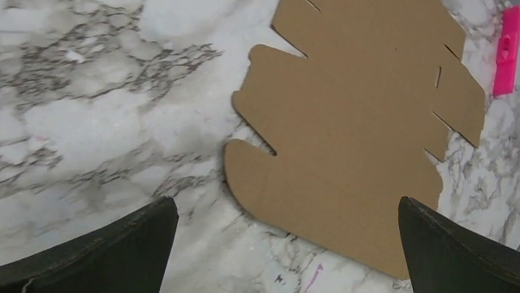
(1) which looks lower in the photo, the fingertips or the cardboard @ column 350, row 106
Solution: the fingertips
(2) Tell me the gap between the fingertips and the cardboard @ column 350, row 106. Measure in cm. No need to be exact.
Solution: ~21 centimeters
